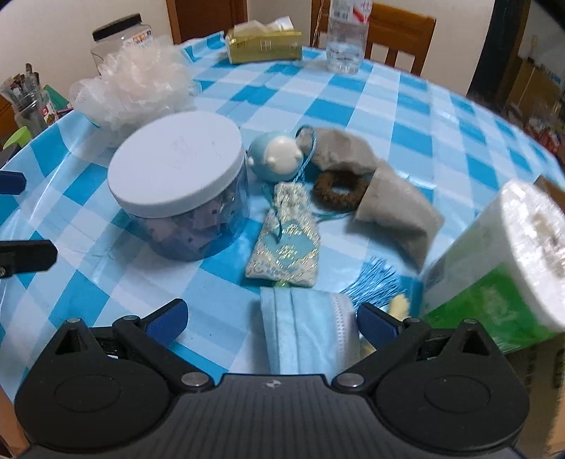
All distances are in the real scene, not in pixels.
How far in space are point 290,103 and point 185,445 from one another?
1.152ft

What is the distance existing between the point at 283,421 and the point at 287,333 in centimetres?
8.6

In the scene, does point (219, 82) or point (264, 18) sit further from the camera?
point (264, 18)

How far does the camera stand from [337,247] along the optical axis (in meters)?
0.197

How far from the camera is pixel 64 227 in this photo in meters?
0.210

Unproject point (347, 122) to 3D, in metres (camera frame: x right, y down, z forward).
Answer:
(0.088, -0.145, 0.286)

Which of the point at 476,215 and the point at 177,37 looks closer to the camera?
the point at 476,215

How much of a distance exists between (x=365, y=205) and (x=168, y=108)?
0.217 metres

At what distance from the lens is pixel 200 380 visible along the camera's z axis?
60 mm

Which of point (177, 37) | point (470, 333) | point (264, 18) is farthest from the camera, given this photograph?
point (264, 18)

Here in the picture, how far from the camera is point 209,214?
0.160 metres

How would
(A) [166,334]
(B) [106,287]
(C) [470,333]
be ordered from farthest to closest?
1. (B) [106,287]
2. (A) [166,334]
3. (C) [470,333]

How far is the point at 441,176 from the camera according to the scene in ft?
0.795

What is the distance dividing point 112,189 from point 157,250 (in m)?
0.063

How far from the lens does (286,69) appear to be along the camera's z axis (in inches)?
14.73

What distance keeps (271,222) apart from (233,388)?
0.448ft

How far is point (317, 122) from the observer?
285 millimetres

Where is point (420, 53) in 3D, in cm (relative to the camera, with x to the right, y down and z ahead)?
(43.0, -55.8, 53.8)

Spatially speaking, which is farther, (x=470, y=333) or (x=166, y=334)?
(x=166, y=334)

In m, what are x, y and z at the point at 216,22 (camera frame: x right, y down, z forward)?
(-0.441, -1.675, 1.452)

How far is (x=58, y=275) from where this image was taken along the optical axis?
0.598 ft

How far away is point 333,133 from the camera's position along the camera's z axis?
8.43 inches

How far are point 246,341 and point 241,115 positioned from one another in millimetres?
257
